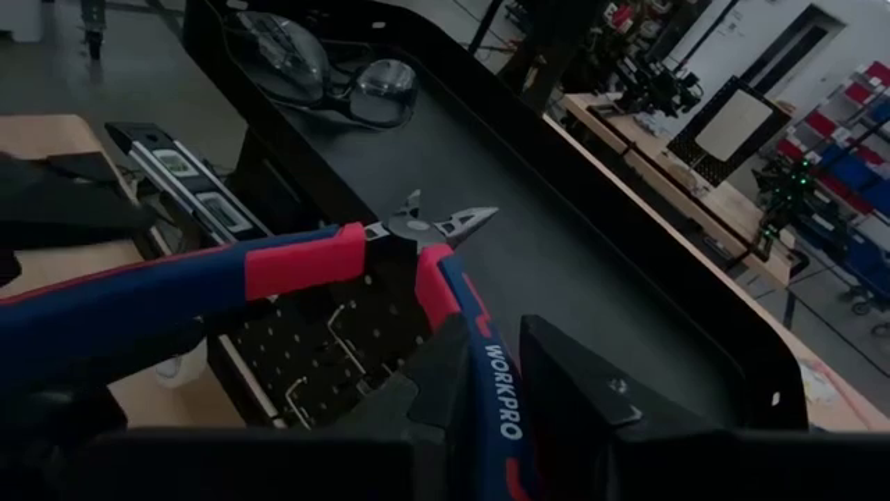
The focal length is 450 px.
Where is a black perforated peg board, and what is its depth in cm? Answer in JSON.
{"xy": [715, 169], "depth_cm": 199.7}
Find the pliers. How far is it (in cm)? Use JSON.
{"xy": [78, 320], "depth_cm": 9.9}
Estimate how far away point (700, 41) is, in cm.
426.5
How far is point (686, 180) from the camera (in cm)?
200.5
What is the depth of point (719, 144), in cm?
193.1
